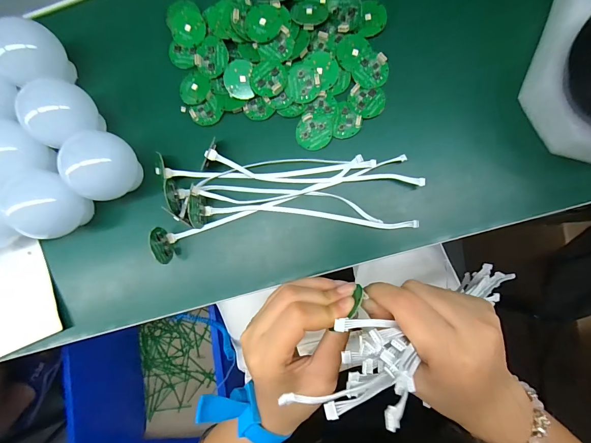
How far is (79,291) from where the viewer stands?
0.329 metres

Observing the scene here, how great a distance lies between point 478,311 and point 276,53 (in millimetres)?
272

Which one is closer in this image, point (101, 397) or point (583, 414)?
point (583, 414)

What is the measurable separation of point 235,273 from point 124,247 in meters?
0.118

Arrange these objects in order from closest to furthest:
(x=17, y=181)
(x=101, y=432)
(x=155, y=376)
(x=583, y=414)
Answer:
(x=17, y=181), (x=583, y=414), (x=101, y=432), (x=155, y=376)

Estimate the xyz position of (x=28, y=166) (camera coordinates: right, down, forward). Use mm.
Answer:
(-238, -49, 282)

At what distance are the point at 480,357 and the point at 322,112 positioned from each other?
0.234m

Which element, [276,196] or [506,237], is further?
[506,237]

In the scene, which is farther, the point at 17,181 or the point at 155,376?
the point at 155,376

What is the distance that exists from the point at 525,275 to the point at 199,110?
2.099 ft

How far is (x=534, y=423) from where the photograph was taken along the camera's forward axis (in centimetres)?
21.1

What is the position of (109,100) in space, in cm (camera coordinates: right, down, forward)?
(-20.1, -13.1, 34.0)

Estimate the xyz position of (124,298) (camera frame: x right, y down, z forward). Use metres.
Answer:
(-0.173, 0.078, 0.319)

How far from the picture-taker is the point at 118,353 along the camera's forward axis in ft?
3.130

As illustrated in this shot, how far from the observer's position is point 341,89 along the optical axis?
0.303 metres

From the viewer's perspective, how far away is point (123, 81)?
0.354 metres

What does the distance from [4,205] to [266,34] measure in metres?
0.274

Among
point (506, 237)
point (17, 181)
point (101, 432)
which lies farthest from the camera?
point (101, 432)

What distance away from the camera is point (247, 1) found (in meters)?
0.312

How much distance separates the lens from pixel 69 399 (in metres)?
0.783

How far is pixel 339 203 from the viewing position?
0.299 meters

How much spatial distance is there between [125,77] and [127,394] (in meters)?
0.985

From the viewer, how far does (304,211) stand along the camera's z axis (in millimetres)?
304
